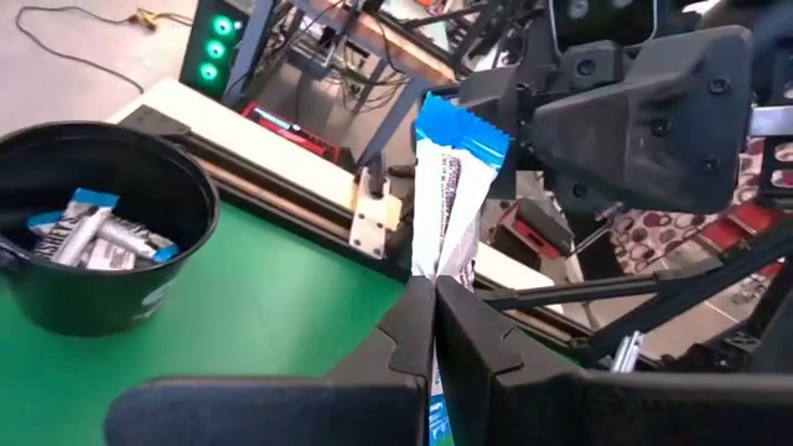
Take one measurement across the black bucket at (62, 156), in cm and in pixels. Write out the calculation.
True size ≈ 16.7 cm
Opposite edges: (109, 124), (109, 332)
Size in pixels = 332 − 124 = 208 px
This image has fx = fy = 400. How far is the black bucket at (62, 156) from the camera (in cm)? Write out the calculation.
Distance = focal length × true size ÷ size in pixels = 400 × 16.7 ÷ 208 = 32.1 cm
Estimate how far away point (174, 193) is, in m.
0.362
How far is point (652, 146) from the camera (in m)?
0.137
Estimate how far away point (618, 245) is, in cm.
269.1
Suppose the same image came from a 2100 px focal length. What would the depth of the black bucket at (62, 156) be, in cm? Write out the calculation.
Distance = focal length × true size ÷ size in pixels = 2100 × 16.7 ÷ 208 = 168.6 cm
